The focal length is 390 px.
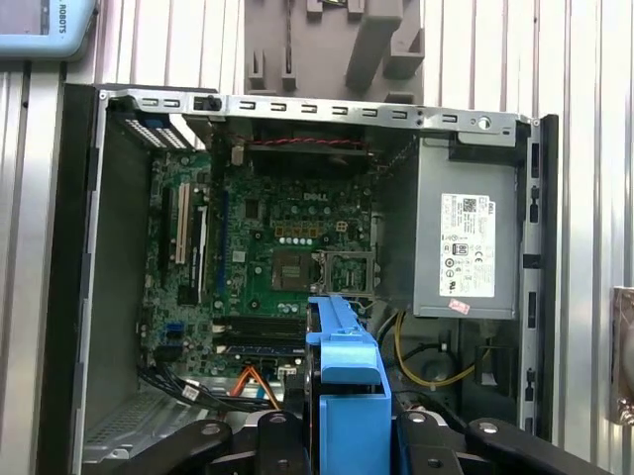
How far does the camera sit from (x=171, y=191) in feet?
1.383

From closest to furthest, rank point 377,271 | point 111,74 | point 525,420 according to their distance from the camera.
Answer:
point 525,420 → point 377,271 → point 111,74

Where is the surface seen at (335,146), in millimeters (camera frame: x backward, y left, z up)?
(-296, -16, 71)

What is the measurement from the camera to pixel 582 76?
1.567 ft

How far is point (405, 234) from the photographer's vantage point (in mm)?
326

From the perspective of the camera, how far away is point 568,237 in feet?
1.530

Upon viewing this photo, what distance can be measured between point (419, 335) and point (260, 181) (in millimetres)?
248

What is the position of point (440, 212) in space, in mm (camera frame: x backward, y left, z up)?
(-298, -95, 23)

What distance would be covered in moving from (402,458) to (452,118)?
0.831 ft

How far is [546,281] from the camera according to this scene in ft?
0.932

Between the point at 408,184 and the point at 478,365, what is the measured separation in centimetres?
15.4

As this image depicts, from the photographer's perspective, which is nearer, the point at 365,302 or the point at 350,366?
the point at 350,366

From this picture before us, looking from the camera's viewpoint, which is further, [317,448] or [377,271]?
[377,271]

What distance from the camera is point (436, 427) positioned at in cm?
10.9

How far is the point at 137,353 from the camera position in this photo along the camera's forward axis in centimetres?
40.6

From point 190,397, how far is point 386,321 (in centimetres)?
21.0

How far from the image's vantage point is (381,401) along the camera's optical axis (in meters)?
0.115

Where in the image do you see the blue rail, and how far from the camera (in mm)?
(347, 387), 119 mm
